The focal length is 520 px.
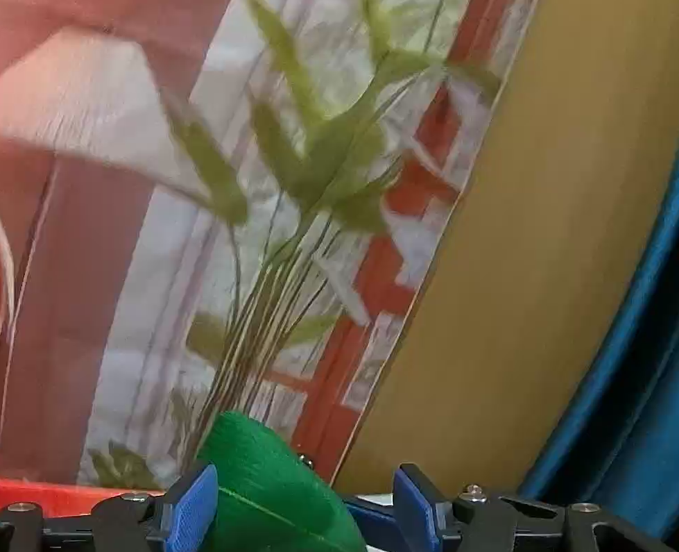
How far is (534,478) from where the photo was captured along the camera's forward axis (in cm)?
71.6

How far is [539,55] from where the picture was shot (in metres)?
0.678

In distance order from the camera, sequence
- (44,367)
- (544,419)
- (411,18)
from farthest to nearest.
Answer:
1. (544,419)
2. (411,18)
3. (44,367)

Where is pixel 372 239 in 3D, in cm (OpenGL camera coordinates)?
(4.3, 4.7, -66.0)

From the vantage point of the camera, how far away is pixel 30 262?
467mm

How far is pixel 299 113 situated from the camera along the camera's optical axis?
560mm

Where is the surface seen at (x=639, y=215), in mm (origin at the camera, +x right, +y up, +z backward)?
(448, 103, -676)

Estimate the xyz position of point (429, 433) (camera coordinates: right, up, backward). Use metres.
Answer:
(0.140, -0.238, -0.756)

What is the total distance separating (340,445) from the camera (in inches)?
29.46

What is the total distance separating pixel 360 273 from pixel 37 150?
1.362 feet

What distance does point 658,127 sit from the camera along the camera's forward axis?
0.659 meters

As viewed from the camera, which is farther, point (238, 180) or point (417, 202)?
point (417, 202)

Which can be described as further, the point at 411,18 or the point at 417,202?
the point at 417,202

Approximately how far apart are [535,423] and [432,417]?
16.4 cm

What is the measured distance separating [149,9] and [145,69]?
0.064 metres

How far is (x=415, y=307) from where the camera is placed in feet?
2.397

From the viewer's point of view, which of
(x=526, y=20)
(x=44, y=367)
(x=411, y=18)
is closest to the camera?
(x=44, y=367)

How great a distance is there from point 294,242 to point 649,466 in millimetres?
518

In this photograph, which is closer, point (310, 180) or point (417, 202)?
point (310, 180)

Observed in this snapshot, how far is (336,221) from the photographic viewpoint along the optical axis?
2.056ft

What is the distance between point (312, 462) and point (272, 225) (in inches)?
14.53

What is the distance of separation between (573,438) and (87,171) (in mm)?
725

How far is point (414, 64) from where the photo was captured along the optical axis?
60.4 centimetres
